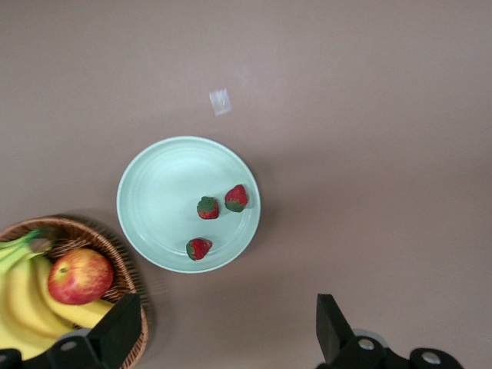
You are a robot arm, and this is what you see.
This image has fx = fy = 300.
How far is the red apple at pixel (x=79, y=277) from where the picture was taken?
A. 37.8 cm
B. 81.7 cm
A

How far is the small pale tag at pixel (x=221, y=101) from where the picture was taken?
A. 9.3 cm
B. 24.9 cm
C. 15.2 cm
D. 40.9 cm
D

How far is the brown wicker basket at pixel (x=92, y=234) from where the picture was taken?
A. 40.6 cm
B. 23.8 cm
A

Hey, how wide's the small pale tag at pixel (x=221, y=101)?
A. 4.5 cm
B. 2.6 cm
B

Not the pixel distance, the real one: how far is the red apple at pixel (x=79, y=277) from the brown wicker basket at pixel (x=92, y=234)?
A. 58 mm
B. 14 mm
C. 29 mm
A

